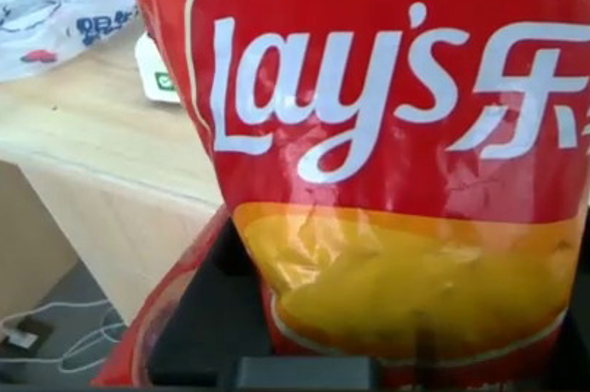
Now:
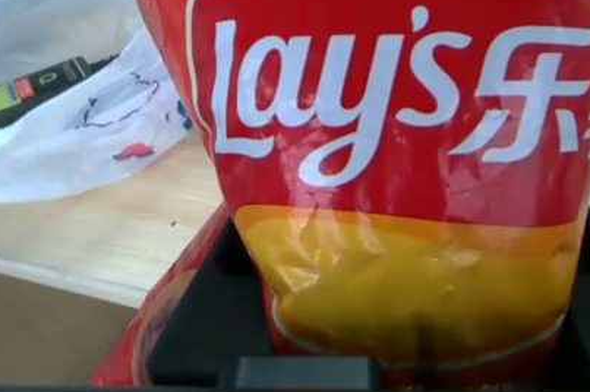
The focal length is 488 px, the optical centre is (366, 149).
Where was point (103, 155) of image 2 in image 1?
[11, 56]
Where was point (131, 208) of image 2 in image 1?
[26, 97]
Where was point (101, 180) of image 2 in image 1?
[9, 76]
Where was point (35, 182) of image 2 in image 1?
out of view
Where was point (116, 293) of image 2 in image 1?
out of view
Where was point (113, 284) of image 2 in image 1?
out of view
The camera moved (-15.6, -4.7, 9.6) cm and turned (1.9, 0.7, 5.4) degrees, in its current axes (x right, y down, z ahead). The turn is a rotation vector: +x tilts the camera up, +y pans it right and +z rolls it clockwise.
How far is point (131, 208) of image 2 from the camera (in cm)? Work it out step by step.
Match in image 1: (26, 97)
Lens distortion: small
Corrected for the turn = (26, 97) rotated by (-1.9, -0.7, -5.4) degrees = (15, 146)
Shift in x = 15 − 131 = -116 px
Pixels from centre = 15 − 366 = -351 px
Depth = (focal length × move right − pixels from centre × move ahead) / shift = (488 × (-15.6) − (-351) × 9.6) / (-116) = (-7612.8 − (-3369.6)) / (-116) = -4243.2 / (-116) = 36.6 cm
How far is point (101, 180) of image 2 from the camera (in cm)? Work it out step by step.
Match in image 1: (9, 76)
Lens distortion: small
Corrected for the turn = (9, 76) rotated by (-1.9, -0.7, -5.4) degrees = (-4, 126)
Shift in x = -4 − 101 = -105 px
Pixels from centre = -4 − 366 = -370 px
Depth = (focal length × move right − pixels from centre × move ahead) / shift = (488 × (-15.6) − (-370) × 9.6) / (-105) = (-7612.8 − (-3552)) / (-105) = -4060.8 / (-105) = 38.7 cm
